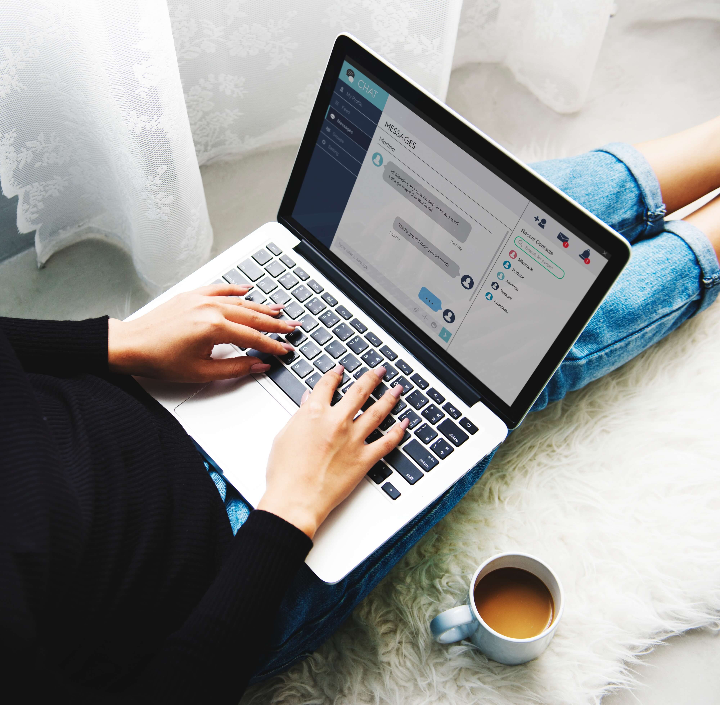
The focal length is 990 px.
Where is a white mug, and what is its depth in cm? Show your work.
Pixel: (487, 635)
Edge pixels: (440, 642), (558, 580)
Size in the image = √((558 − 440)² + (642 − 580)²) = 133 px
Real size ≈ 12.9 cm
Depth = focal length × real size / size in the image = 990 × 12.9 / 133 = 96.0 cm
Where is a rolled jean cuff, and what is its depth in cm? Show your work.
Pixel: (642, 184)
Edge pixels: (621, 142), (663, 228)
Size in the image = √((663 − 621)² + (228 − 142)²) = 96 px
Real size ≈ 10.7 cm
Depth = focal length × real size / size in the image = 990 × 10.7 / 96 = 110.3 cm
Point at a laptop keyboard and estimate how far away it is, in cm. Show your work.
Pixel: (356, 359)
Edge pixels: (244, 259), (443, 458)
Size in the image = √((443 − 244)² + (458 − 259)²) = 281 px
Real size ≈ 27.3 cm
Depth = focal length × real size / size in the image = 990 × 27.3 / 281 = 96.2 cm
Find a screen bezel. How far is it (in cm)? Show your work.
Pixel: (493, 164)
Edge pixels: (326, 69), (574, 340)
Size in the image = √((574 − 326)² + (340 − 69)²) = 367 px
Real size ≈ 31.9 cm
Depth = focal length × real size / size in the image = 990 × 31.9 / 367 = 86.1 cm
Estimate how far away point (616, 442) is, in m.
1.152
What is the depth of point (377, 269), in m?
0.970
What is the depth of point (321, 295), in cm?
99.7
